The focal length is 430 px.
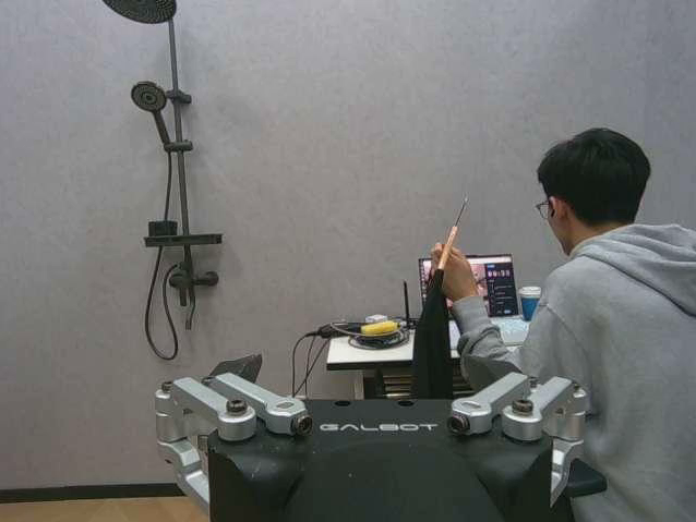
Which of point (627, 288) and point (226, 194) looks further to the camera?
point (226, 194)

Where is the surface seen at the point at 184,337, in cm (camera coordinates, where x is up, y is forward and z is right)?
(-31.9, 177.5, -67.9)

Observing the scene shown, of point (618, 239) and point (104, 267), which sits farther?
point (104, 267)

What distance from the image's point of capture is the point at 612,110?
166.7 centimetres

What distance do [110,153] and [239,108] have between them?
55.7cm

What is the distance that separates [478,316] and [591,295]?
238 mm

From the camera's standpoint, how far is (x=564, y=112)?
1.67 meters

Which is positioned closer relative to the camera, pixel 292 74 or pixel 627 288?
pixel 627 288

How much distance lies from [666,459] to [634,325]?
0.698ft

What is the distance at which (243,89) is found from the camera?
1.69 meters

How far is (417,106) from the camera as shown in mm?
1682

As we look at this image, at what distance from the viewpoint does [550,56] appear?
165.6 cm

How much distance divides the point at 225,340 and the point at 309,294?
0.40 meters

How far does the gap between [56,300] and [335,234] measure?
120.6 cm

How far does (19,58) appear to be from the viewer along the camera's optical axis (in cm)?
170.1

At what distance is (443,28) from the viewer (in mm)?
1656

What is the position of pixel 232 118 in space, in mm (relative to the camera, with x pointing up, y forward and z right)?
(568, 1700, -457)

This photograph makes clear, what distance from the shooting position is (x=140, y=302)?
1764 millimetres

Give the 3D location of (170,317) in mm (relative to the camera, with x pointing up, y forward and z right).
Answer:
(-235, 1763, -734)

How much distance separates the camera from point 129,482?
183.0 cm

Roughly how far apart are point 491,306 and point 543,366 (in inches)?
31.29
